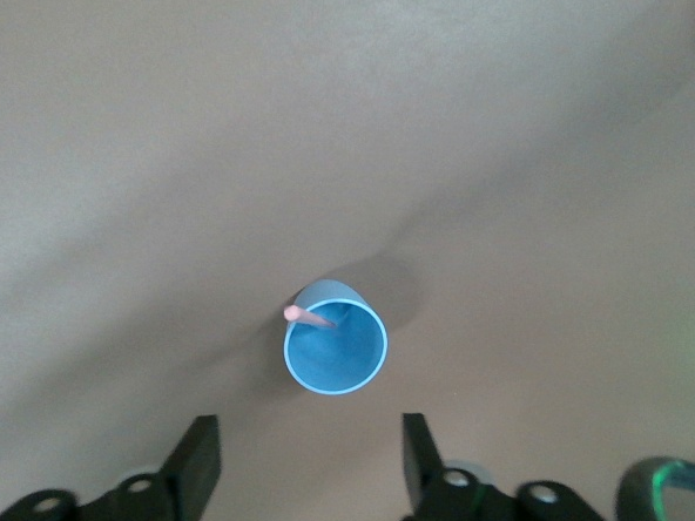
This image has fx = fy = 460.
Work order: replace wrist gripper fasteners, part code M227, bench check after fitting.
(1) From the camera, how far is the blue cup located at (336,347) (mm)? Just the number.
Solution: 414
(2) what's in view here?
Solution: A blue cup with a pale pink stick in it on a plain light surface, plus black gripper parts and a dark curved piece with a green edge at the bottom.
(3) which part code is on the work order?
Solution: The part code on the work order is M227.
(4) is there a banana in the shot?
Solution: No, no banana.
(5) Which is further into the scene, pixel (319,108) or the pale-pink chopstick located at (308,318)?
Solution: pixel (319,108)
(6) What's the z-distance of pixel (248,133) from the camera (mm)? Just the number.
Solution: 399
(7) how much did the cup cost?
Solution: The photo doesn't show what the cup cost, so I can't tell.
